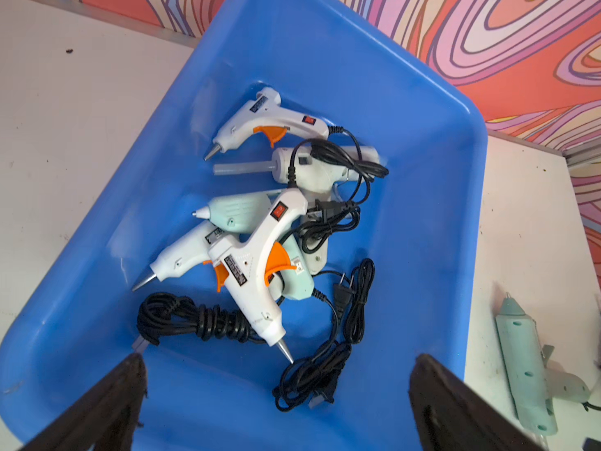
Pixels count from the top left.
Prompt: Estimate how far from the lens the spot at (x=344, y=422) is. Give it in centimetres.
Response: 29.8 cm

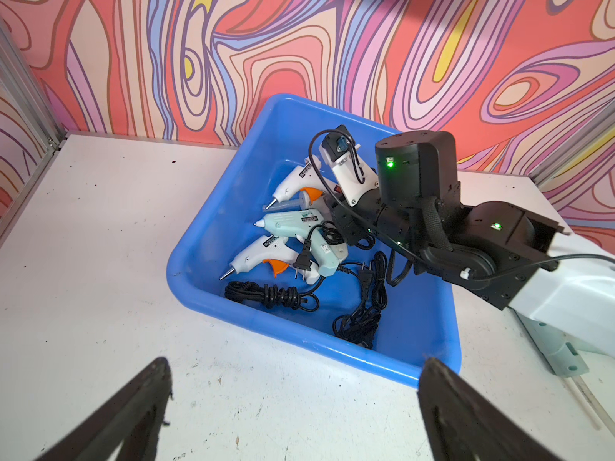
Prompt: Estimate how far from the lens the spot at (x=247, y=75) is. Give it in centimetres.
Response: 47.3 cm

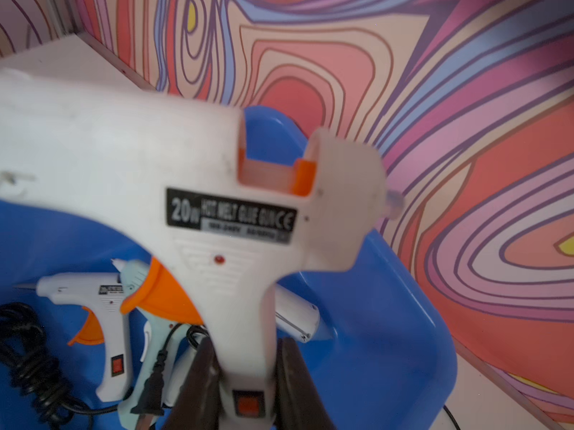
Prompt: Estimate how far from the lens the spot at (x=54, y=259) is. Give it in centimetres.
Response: 22.7 cm

